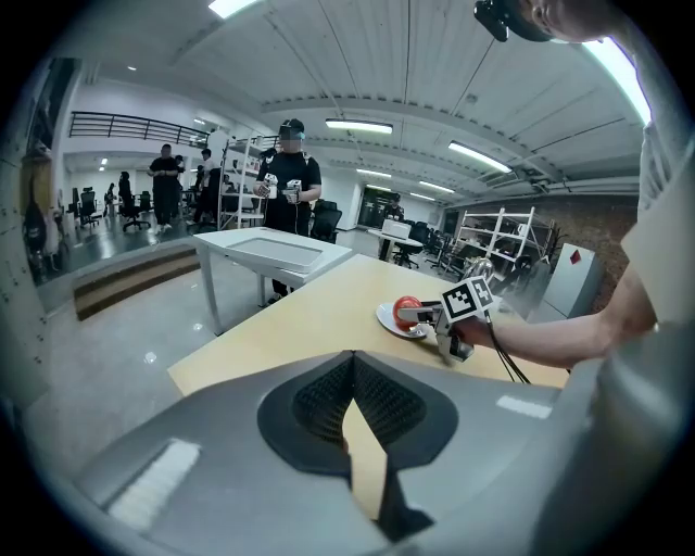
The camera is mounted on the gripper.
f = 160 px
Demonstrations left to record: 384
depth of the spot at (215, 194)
2.35 metres
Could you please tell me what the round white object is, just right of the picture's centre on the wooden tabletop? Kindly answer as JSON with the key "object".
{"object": "plate"}
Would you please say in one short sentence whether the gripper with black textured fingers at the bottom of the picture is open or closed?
The gripper is closed, with its fingertips meeting.
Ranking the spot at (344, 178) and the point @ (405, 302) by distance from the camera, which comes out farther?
the spot at (344, 178)
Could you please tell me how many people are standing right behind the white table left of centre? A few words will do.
One person
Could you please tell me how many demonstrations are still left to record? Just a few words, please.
384 demonstrations
